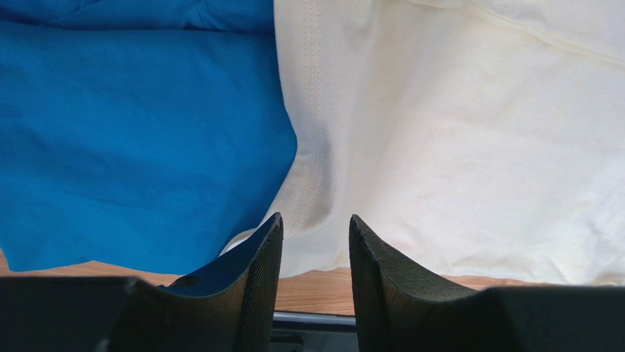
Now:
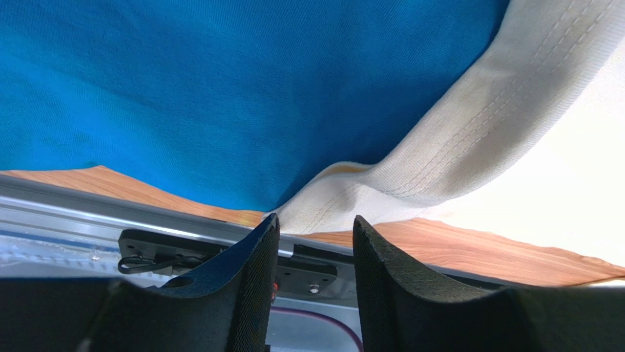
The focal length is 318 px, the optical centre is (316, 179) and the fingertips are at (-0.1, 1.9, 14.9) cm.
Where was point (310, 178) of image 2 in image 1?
[230, 240]
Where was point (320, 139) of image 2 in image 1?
[228, 212]
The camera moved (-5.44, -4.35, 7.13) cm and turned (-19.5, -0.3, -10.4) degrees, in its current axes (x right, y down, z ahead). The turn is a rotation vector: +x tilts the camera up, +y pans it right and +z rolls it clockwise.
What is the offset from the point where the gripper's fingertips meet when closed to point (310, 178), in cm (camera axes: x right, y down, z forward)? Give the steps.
In image 1: (230, 240)
Lens distortion: small
With the camera's turn undone = (230, 240) rotated by (19.5, 0.3, 10.4) degrees = (232, 115)
Parallax in x = 232 - 310 = -78 px
Pixels from centre = 232 - 316 = -84 px
Depth = (focal length * move right - pixels from centre * move ahead) / parallax = (318 * (-5.44) - (-84) * 7.13) / (-78) = (-1729.92 - (-598.92)) / (-78) = -1131 / (-78) = 14.5 cm
Right of the camera = (x - centre x) * depth / focal length = (310 - 316) * 14.5 / 318 = -0.3 cm
Down from the camera = (y - centre y) * depth / focal length = (178 - 179) * 14.5 / 318 = 0.0 cm
Offset = (right, down, depth) - fingertips = (-0.3, 0.0, 14.5) - (-0.1, 1.9, 14.9) = (-0.2, -1.9, -0.4) cm
Between the fingers? maybe
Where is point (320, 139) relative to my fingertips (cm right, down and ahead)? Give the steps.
In image 1: (228, 212)
Lens distortion: small
With the camera's turn undone = (228, 212) rotated by (19.5, 0.3, 10.4) degrees = (232, 86)
Parallax in x = 232 - 320 = -88 px
Pixels from centre = 232 - 316 = -84 px
Depth = (focal length * move right - pixels from centre * move ahead) / parallax = (318 * (-5.44) - (-84) * 7.13) / (-88) = (-1729.92 - (-598.92)) / (-88) = -1131 / (-88) = 12.9 cm
Right of the camera = (x - centre x) * depth / focal length = (320 - 316) * 12.9 / 318 = 0.2 cm
Down from the camera = (y - centre y) * depth / focal length = (139 - 179) * 12.9 / 318 = -1.6 cm
Offset = (right, down, depth) - fingertips = (0.2, -1.6, 12.9) - (-0.1, 1.9, 14.9) = (0.3, -3.5, -2.0) cm
Between the fingers? no
